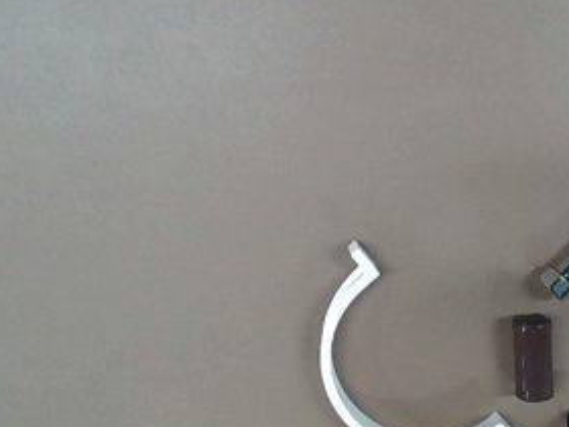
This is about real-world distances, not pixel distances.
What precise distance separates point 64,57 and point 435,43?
0.260m

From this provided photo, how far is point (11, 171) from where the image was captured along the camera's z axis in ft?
1.963

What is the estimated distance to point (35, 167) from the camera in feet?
1.957

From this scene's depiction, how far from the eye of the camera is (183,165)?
0.586 metres

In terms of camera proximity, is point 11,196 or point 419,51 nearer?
point 419,51

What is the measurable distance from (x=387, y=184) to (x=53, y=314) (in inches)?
10.34

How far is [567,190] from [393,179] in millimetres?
131

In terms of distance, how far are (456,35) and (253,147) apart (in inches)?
6.56

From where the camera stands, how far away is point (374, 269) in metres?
0.567

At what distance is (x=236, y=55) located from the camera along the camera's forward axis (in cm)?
57.0

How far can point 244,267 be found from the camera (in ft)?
1.950

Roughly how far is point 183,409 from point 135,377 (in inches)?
1.72

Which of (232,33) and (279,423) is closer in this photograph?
(232,33)

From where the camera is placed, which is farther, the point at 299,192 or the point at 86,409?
the point at 86,409

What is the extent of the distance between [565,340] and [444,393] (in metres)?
0.103

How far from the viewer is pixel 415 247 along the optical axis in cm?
58.1

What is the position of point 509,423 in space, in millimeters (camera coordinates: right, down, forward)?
(175, 165, 595)

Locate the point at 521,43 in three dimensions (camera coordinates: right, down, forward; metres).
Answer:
(0.170, -0.123, 0.550)

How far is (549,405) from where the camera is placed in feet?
1.939

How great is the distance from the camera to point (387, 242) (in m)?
0.582

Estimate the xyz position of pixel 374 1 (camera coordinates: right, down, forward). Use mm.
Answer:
(64, -150, 555)
